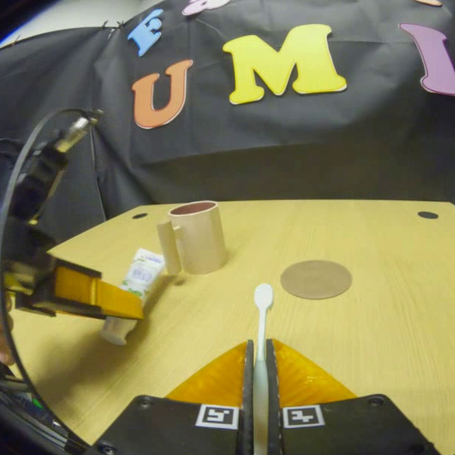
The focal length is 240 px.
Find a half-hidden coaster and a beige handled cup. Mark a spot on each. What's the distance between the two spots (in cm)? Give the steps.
Half-hidden coaster: pixel (316, 279), depth ≈ 30.8 cm
Beige handled cup: pixel (190, 229), depth ≈ 32.4 cm
Difference in the image plane ≈ 18.9 cm
Depth difference = 32.4 − 30.8 = 1.6 cm
Distance = √(difference in the image plane² + depth difference²) = √(18.9² + 1.6²) = 19.0 cm
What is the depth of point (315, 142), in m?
0.603
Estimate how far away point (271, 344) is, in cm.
13.1
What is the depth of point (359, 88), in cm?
47.4
